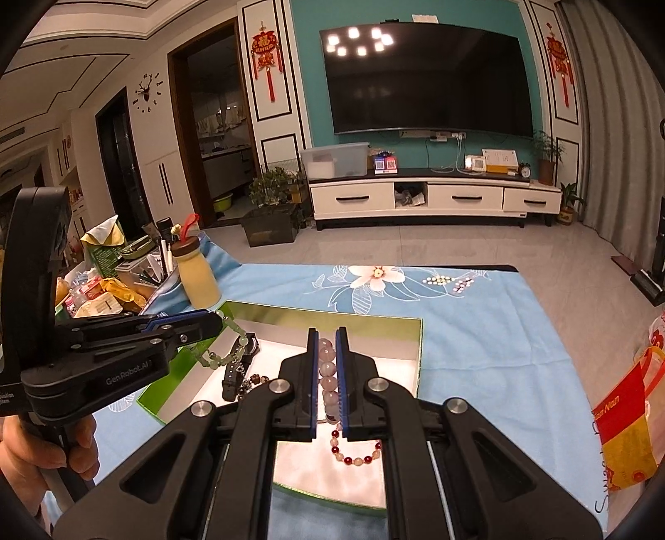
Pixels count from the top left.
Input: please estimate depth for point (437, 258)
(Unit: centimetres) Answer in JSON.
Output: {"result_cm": 140.5}
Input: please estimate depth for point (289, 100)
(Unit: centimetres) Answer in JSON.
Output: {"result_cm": 174.2}
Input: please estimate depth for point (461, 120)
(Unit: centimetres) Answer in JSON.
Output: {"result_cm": 152.0}
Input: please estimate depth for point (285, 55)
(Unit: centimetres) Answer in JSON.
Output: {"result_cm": 151.9}
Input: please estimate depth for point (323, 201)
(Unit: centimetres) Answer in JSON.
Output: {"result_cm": 183.4}
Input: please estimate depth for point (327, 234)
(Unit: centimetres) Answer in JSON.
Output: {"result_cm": 190.9}
